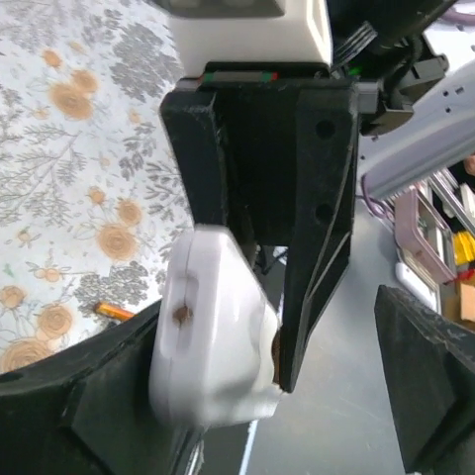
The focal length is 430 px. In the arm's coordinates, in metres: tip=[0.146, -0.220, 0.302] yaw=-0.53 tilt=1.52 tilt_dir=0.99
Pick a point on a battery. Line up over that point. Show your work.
Battery: pixel (112, 312)
Where the gripper would land: (12, 427)
Offset right in the image ≈ 0.048 m
Offset up in the image ≈ 0.110 m
Image right, in the arm's axes = (cos(yaw), sin(yaw)) = (cos(-0.53), sin(-0.53)) = (0.863, -0.506)
Image up, in the arm's axes = (-sin(yaw), cos(yaw)) = (0.506, 0.863)
Move = offset right · image right + offset up · image up = 0.048 · (0.863, -0.506) + 0.110 · (0.506, 0.863) = (0.097, 0.071) m
New position = tip + move = (0.146, -0.220) + (0.097, 0.071) = (0.243, -0.149) m
Distance to move = √(0.097² + 0.071²) = 0.120 m
Lined up before the move (within 0.02 m)? 0.120 ≥ 0.02, so no
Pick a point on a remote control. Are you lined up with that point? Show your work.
Remote control: pixel (213, 332)
Where the gripper would land: (12, 427)
Offset right in the image ≈ -0.041 m, ignoring height (the point only appears right of the landing spot because of the viewpoint)
Offset up in the image ≈ -0.032 m, ignoring height (the point only appears above the landing spot because of the viewpoint)
Image right, in the arm's axes = (cos(yaw), sin(yaw)) = (cos(-0.53), sin(-0.53)) = (0.863, -0.506)
Image up, in the arm's axes = (-sin(yaw), cos(yaw)) = (0.506, 0.863)
Move = offset right · image right + offset up · image up = -0.041 · (0.863, -0.506) + (-0.032) · (0.506, 0.863) = (-0.052, -0.007) m
New position = tip + move = (0.146, -0.220) + (-0.052, -0.007) = (0.094, -0.227) m
Distance to move = √((-0.052)² + (-0.007)²) = 0.052 m
Lined up (within 0.02 m)? 0.052 ≥ 0.02, so no
